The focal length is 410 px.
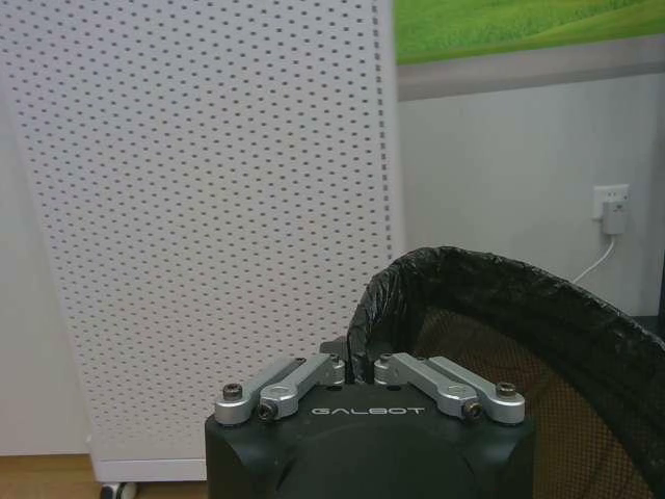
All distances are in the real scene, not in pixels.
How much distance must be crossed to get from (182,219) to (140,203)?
0.064 m

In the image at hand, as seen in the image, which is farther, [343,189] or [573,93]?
[573,93]

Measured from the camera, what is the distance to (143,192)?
580 mm

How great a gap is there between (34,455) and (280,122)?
790 mm

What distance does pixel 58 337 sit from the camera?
704 millimetres

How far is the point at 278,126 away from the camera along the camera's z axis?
0.546m

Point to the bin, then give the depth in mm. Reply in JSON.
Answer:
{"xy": [520, 344], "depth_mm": 272}

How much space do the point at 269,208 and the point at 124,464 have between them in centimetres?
52.1

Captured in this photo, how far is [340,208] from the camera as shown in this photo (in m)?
0.567

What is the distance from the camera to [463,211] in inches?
42.54

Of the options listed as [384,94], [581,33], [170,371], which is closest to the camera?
[384,94]

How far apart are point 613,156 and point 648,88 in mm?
167

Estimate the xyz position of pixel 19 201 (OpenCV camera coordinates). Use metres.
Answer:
(-0.509, -0.086, 0.648)

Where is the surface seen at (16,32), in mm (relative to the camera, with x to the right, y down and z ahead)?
(-429, -297, 541)

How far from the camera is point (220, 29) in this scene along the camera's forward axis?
1.712ft

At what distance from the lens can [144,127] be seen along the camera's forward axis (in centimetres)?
55.8

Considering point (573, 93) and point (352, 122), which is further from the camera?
point (573, 93)

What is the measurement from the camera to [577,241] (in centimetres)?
107.4
